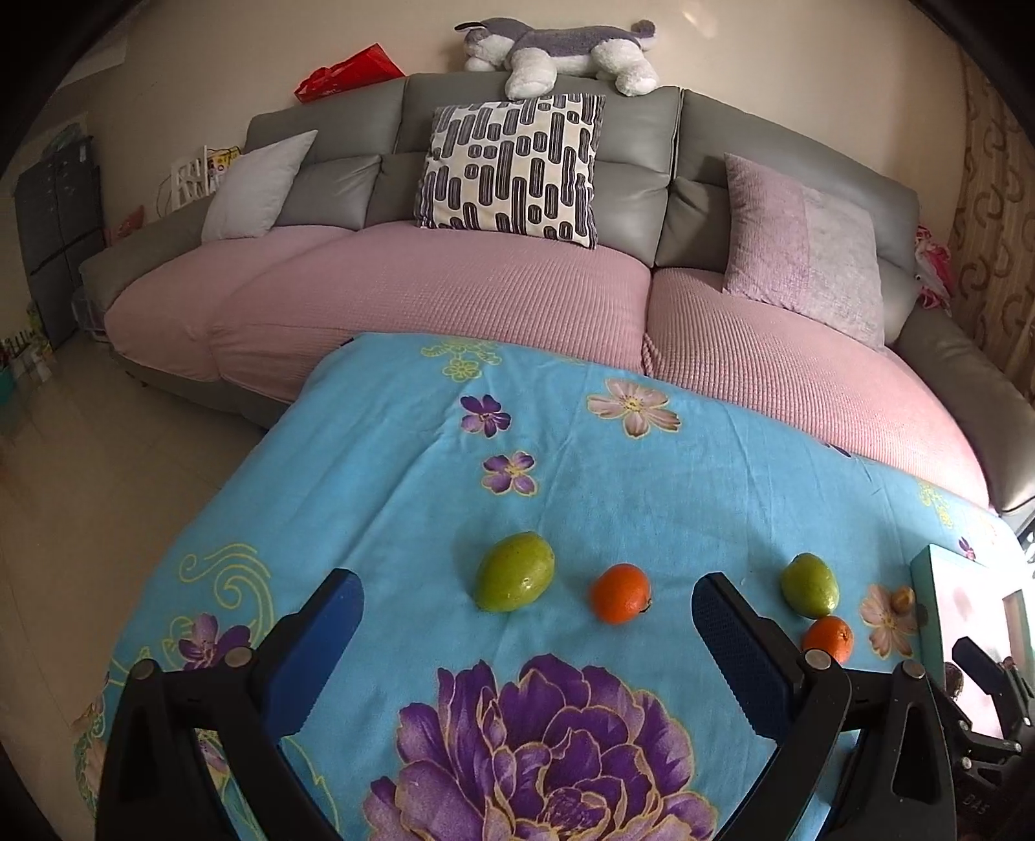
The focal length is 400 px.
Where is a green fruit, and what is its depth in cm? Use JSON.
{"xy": [515, 573], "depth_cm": 20.9}
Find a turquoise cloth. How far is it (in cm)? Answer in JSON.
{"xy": [458, 722], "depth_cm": 16.6}
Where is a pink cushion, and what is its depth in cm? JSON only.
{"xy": [731, 349], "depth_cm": 47.6}
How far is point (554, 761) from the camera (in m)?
0.155
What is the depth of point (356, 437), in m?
0.293
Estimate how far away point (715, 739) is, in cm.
16.1
